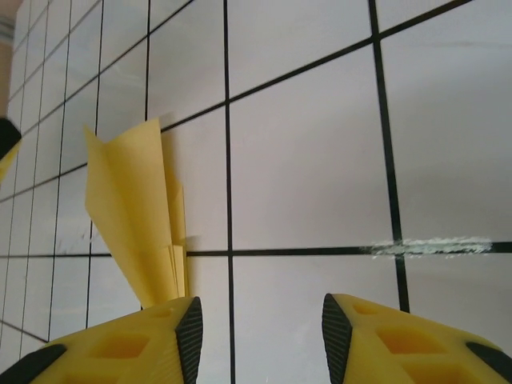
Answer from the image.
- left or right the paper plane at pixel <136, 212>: Left.
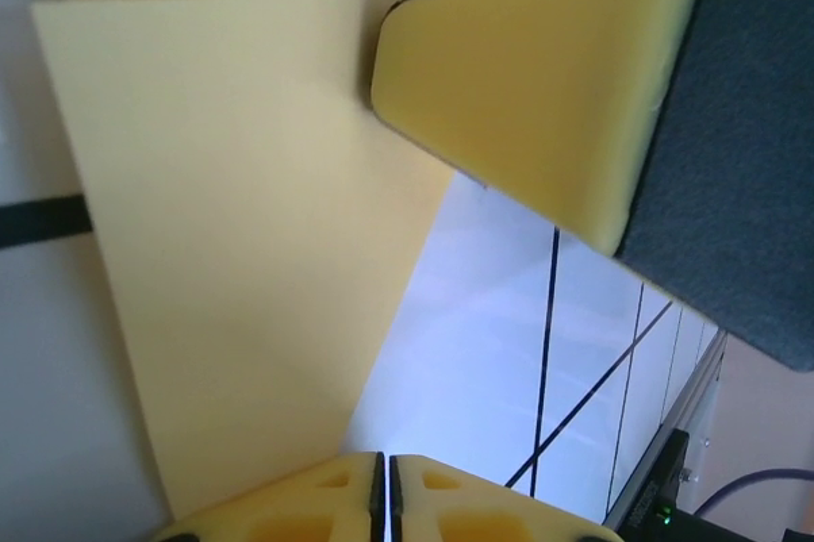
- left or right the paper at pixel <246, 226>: Left.
